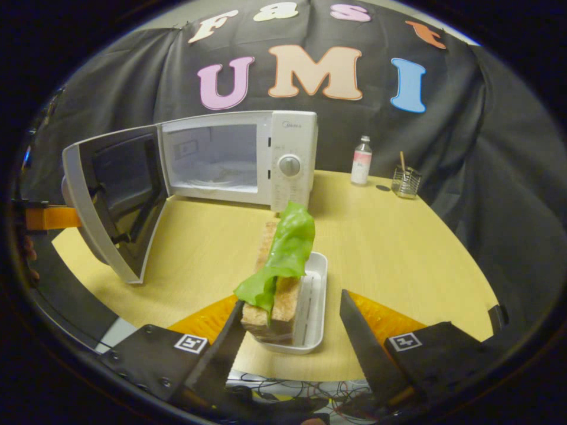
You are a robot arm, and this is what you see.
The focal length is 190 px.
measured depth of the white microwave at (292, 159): 35cm
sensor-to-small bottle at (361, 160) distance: 57cm
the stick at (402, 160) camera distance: 57cm
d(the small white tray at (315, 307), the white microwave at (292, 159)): 29cm
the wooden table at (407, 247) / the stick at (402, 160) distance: 42cm
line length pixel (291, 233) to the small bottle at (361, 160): 54cm
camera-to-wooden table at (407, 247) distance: 34cm
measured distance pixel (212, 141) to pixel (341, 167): 52cm
